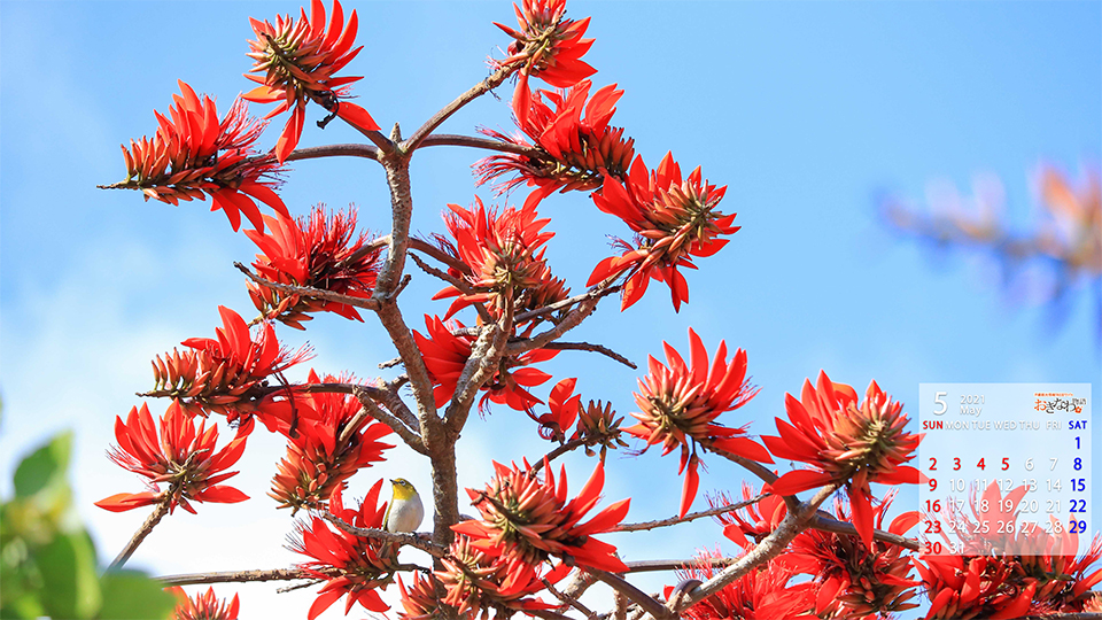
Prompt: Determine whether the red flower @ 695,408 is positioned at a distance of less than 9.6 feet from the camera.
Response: yes

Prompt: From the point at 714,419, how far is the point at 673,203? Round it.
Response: 1 foot

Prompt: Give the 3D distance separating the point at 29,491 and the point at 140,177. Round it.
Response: 3 feet

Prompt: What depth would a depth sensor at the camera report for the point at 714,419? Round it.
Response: 5 feet

